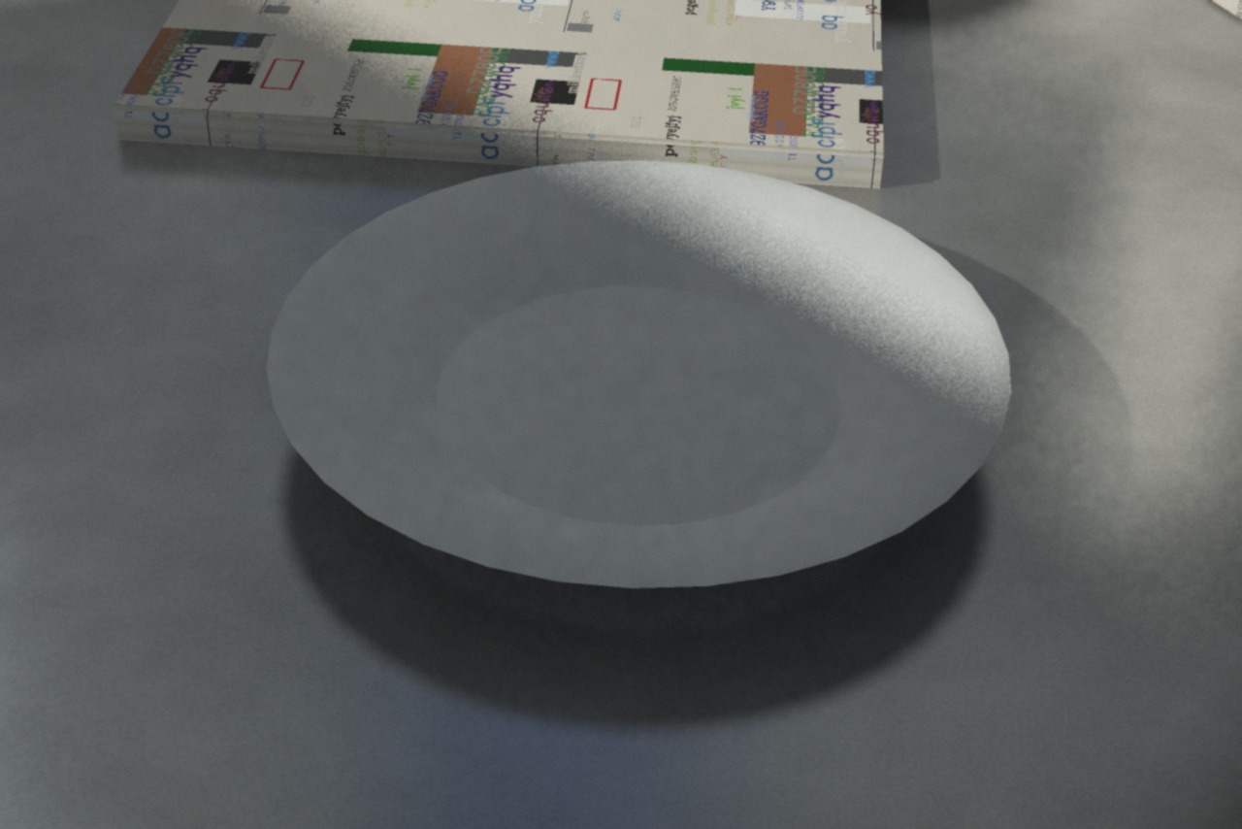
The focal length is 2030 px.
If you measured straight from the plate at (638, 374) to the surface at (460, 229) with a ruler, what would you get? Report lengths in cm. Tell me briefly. Looks like 5.7 centimetres.
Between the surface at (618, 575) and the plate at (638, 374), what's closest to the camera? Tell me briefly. The surface at (618, 575) is nearer.
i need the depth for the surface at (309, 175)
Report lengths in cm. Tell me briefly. The depth is 49.0 centimetres.
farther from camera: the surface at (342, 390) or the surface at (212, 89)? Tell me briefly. That's the surface at (212, 89).
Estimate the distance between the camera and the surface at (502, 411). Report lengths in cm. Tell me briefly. It's roughly 40.8 centimetres from the lens.
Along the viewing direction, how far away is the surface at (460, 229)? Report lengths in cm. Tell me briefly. Its depth is about 44.5 centimetres.
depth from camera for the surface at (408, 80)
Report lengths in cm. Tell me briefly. It's roughly 51.0 centimetres from the lens.
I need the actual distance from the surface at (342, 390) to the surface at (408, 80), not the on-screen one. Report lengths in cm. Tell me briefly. 13.8 centimetres or so.
